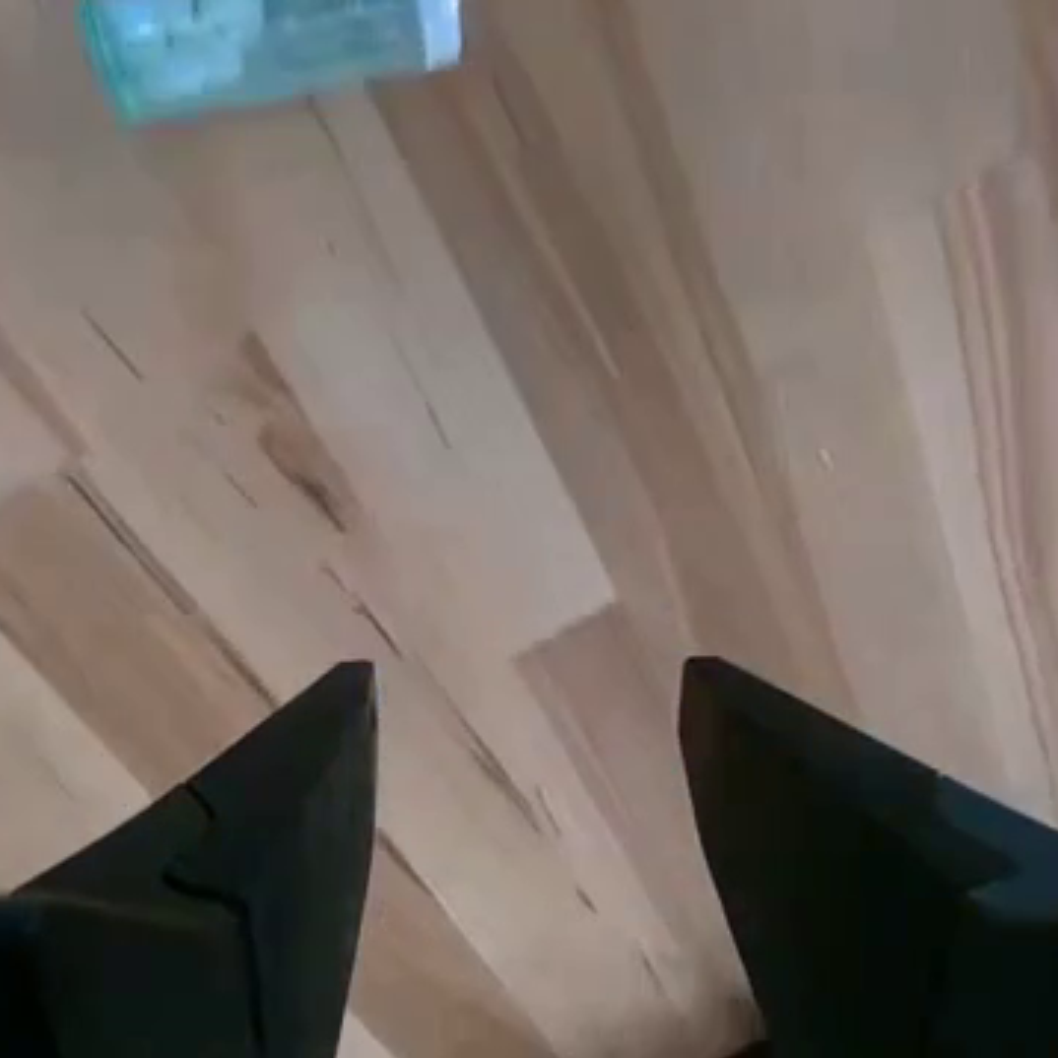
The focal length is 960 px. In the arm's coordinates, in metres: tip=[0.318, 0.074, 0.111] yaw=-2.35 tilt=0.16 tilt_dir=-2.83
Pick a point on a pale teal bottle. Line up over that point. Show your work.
Pale teal bottle: at (193, 57)
Spot straight below the gripper: (425, 397)
Error right in the image: about -0.043 m
Error up in the image: about 0.069 m
Image right, in the arm's axes = (cos(yaw), sin(yaw)) = (cos(-2.35), sin(-2.35)) = (-0.703, -0.711)
Image up, in the arm's axes = (-sin(yaw), cos(yaw)) = (0.711, -0.703)
Move = error right * image right + error up * image up = -0.043 * (-0.703, -0.711) + 0.069 * (0.711, -0.703) = (0.079, -0.018) m
Target = tip + move = (0.318, 0.074) + (0.079, -0.018) = (0.397, 0.056) m
Length of the move = sqrt(0.079^2 + (-0.018)^2) = 0.081 m
Lined up to begin with (within 0.02 m)? 0.081 >= 0.02, so no
